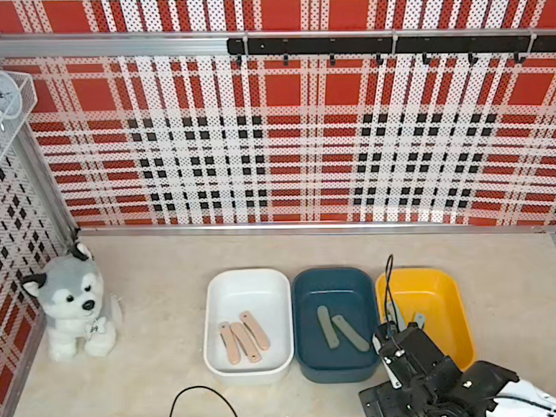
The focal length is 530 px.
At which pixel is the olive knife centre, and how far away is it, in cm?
(324, 314), 107.6 cm
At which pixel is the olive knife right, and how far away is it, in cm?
(361, 343), 103.2 cm
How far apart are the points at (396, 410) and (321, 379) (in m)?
0.25
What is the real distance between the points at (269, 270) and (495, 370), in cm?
56.7
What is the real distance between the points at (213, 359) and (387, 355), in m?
0.44
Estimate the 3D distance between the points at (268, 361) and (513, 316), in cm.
51.6
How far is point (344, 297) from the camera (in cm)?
109.1
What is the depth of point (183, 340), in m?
1.04
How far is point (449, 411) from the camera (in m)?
0.59
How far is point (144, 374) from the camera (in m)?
1.01
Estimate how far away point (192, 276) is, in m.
1.16
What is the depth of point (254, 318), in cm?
107.9
